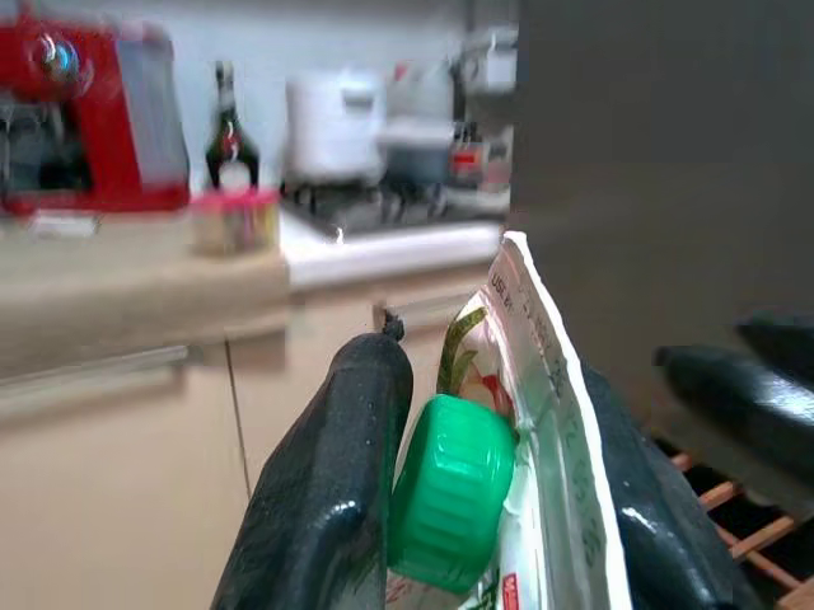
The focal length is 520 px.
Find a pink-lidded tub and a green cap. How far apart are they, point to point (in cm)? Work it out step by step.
Pink-lidded tub: pixel (233, 223), depth: about 56.8 cm
Green cap: pixel (453, 483), depth: about 8.1 cm
Offset in the image plane: about 23.4 cm
Depth offset = 56.8 - 8.1 = 48.7 cm
Total distance = sqrt(offset in the image plane^2 + depth offset^2) = sqrt(23.4^2 + 48.7^2) = 54.0 cm
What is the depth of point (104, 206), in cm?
80.4
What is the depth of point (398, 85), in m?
1.072
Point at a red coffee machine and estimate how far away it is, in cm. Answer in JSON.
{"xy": [85, 140], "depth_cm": 77.0}
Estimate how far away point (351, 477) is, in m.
0.061
